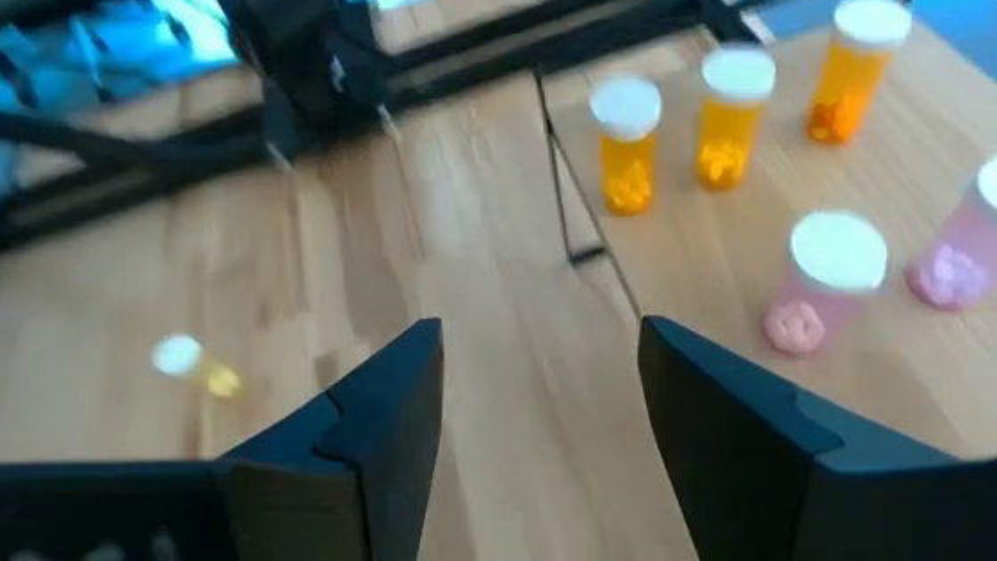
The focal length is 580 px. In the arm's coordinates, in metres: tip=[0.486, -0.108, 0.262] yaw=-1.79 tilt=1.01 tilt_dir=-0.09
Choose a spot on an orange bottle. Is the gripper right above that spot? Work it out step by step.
Orange bottle: pixel (869, 18)
Where the gripper would land: (609, 554)
Gap right in the image ≈ 0.126 m
Gap up in the image ≈ 0.153 m
Image right, in the arm's axes = (cos(yaw), sin(yaw)) = (cos(-1.79), sin(-1.79)) = (-0.217, -0.976)
Image up, in the arm's axes = (-sin(yaw), cos(yaw)) = (0.976, -0.217)
Move = gap right × image right + gap up × image up = 0.126 × (-0.217, -0.976) + 0.153 × (0.976, -0.217) = (0.122, -0.156) m
New position = tip + move = (0.486, -0.108) + (0.122, -0.156) = (0.608, -0.264) m
Distance to move = √(0.122² + (-0.156)²) = 0.198 m
Lined up (within 0.02 m)? 0.198 ≥ 0.02, so no
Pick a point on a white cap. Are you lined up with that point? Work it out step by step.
White cap: pixel (624, 98)
Where the gripper would land: (609, 554)
Gap right in the image ≈ 0.028 m
Gap up in the image ≈ 0.128 m
Image right, in the arm's axes = (cos(yaw), sin(yaw)) = (cos(-1.79), sin(-1.79)) = (-0.217, -0.976)
Image up, in the arm's axes = (-sin(yaw), cos(yaw)) = (0.976, -0.217)
Move = gap right × image right + gap up × image up = 0.028 × (-0.217, -0.976) + 0.128 × (0.976, -0.217) = (0.119, -0.055) m
New position = tip + move = (0.486, -0.108) + (0.119, -0.055) = (0.605, -0.163) m
Distance to move = √(0.119² + (-0.055)²) = 0.131 m
Lined up (within 0.02 m)? 0.131 ≥ 0.02, so no
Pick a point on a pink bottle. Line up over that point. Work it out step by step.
Pink bottle: pixel (837, 250)
Where the gripper would land: (609, 554)
Gap right in the image ≈ 0.082 m
Gap up in the image ≈ 0.051 m
Image right, in the arm's axes = (cos(yaw), sin(yaw)) = (cos(-1.79), sin(-1.79)) = (-0.217, -0.976)
Image up, in the arm's axes = (-sin(yaw), cos(yaw)) = (0.976, -0.217)
Move = gap right × image right + gap up × image up = 0.082 × (-0.217, -0.976) + 0.051 × (0.976, -0.217) = (0.032, -0.091) m
New position = tip + move = (0.486, -0.108) + (0.032, -0.091) = (0.518, -0.199) m
Distance to move = √(0.032² + (-0.091)²) = 0.096 m
Lined up before the move (within 0.02 m)? 0.096 ≥ 0.02, so no
